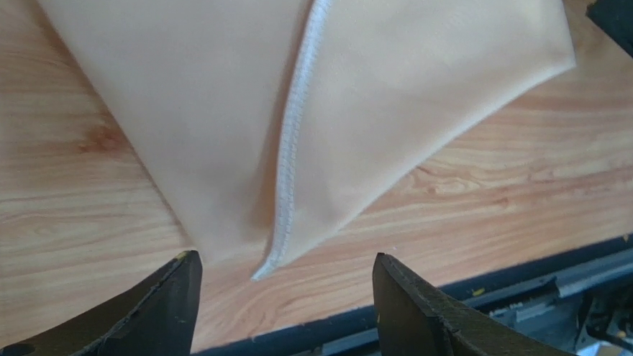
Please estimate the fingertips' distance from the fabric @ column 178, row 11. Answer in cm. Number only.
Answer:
10.2
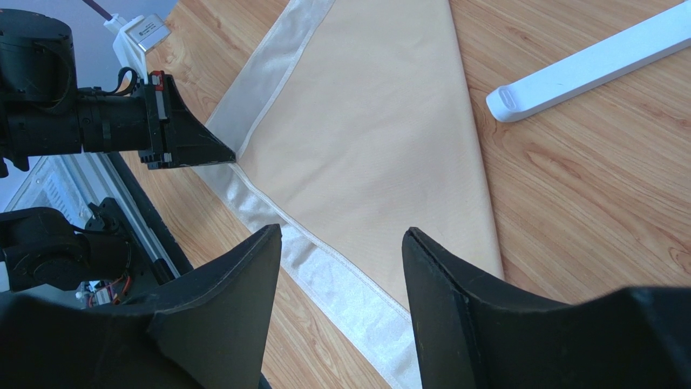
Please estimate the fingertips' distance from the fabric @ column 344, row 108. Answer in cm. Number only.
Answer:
27.2
